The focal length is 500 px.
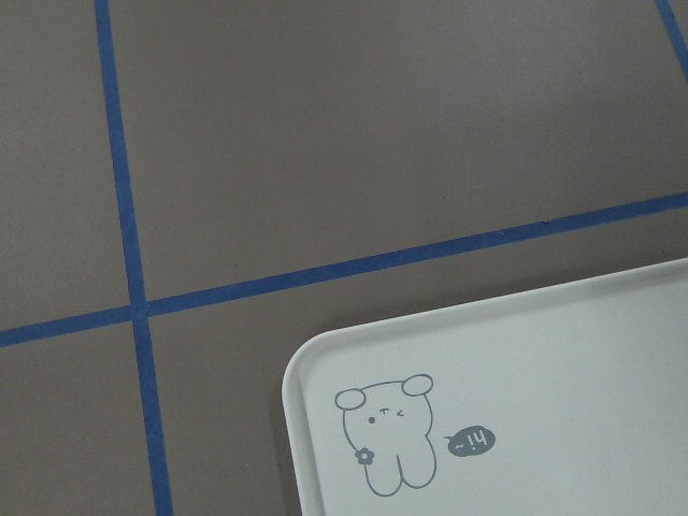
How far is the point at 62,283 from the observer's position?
1.029 ft

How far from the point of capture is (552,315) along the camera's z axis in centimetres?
31.3

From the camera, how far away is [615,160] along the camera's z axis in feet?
1.111

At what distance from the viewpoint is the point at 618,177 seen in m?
0.336

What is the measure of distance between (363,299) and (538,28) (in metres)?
0.234

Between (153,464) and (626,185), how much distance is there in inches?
13.73

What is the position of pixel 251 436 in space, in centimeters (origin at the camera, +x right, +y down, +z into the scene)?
(-5.6, 10.5, 29.7)

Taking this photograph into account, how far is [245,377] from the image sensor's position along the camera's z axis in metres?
0.304

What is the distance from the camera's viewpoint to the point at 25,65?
13.55 inches

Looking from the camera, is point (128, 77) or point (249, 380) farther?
point (128, 77)

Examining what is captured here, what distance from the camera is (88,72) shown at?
0.344m

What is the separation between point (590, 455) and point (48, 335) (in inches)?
13.22

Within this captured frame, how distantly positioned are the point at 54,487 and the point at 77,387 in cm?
5.7

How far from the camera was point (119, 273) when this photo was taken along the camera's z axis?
1.036 feet

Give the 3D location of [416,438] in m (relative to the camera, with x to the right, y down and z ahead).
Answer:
(0.043, 0.105, 0.297)

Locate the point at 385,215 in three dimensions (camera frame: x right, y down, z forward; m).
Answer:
(0.027, -0.030, 0.327)

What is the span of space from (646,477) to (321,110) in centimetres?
30.6

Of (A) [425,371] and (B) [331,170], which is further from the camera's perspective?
(B) [331,170]

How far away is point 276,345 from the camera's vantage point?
1.012 ft

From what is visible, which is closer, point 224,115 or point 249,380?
point 249,380

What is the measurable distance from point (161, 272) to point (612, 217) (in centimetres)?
29.5
